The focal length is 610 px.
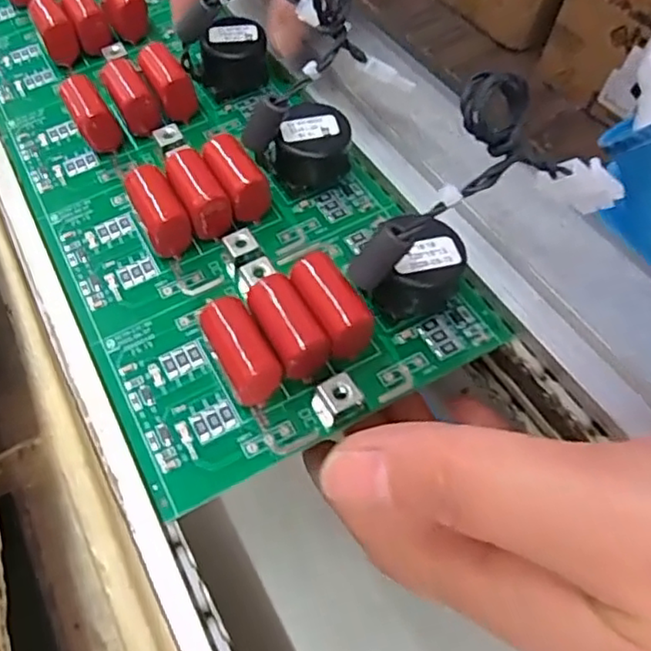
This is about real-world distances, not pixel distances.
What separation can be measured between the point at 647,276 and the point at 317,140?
0.11 metres

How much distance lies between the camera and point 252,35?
9.48 inches

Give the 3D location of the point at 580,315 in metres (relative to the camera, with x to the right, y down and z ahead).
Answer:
(0.075, -0.006, 0.212)

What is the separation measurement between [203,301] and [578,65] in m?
1.18

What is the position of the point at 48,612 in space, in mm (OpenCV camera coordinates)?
(-68, 68, 146)

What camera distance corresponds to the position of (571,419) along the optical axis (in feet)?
0.67

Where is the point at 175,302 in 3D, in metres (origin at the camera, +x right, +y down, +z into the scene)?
(-0.053, -0.009, 0.206)

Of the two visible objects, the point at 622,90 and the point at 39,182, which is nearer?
the point at 39,182

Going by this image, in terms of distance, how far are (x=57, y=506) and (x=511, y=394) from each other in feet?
0.52

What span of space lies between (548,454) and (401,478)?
2.8 centimetres

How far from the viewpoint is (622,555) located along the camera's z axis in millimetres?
117

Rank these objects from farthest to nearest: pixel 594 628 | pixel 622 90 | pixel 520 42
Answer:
pixel 520 42 → pixel 622 90 → pixel 594 628

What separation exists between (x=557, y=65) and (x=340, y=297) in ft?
3.95

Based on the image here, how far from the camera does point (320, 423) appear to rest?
19.1cm

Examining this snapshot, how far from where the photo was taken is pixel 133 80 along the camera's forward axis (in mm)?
226

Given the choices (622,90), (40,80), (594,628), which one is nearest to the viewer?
(594,628)

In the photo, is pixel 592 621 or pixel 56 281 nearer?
pixel 592 621

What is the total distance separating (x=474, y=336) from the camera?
21.0cm

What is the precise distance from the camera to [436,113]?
0.24m

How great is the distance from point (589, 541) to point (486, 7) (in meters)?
1.30

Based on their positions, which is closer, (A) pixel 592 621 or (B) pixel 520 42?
(A) pixel 592 621

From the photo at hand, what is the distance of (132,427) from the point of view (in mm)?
185

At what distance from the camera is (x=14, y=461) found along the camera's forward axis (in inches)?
6.33
